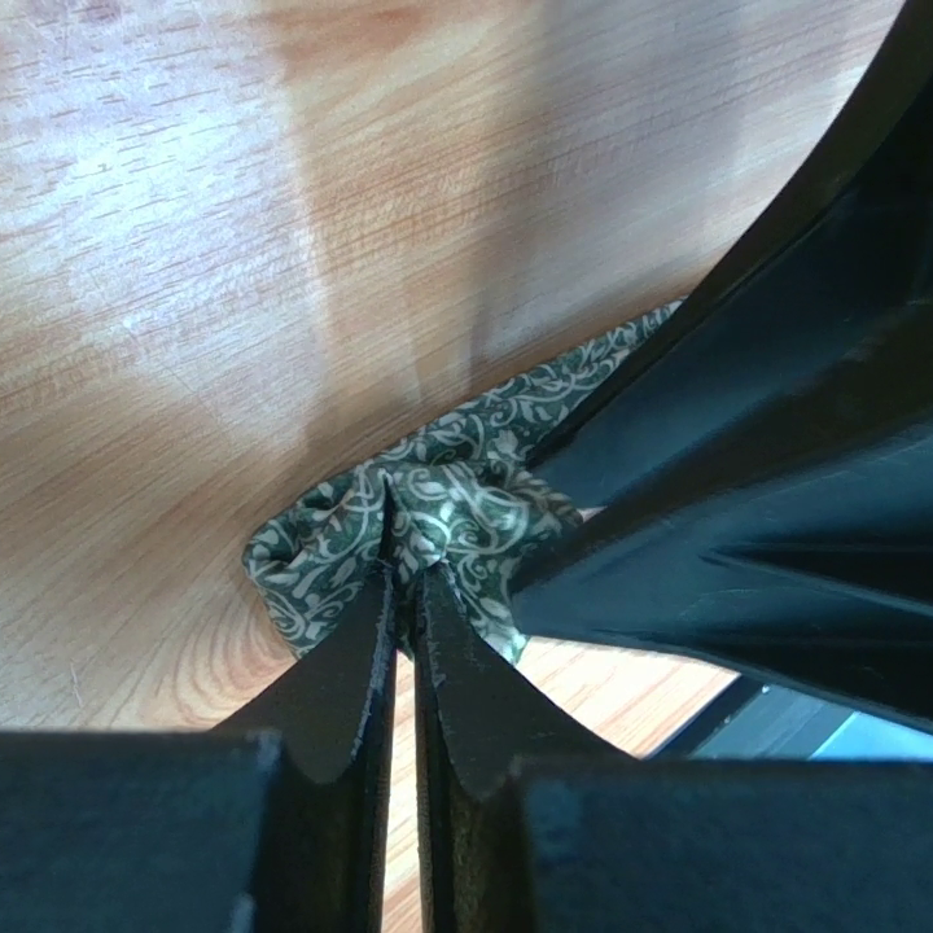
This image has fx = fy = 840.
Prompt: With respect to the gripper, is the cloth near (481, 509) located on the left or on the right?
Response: Pretty sure it's right.

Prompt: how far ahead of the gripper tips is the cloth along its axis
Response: Approx. 6 mm.

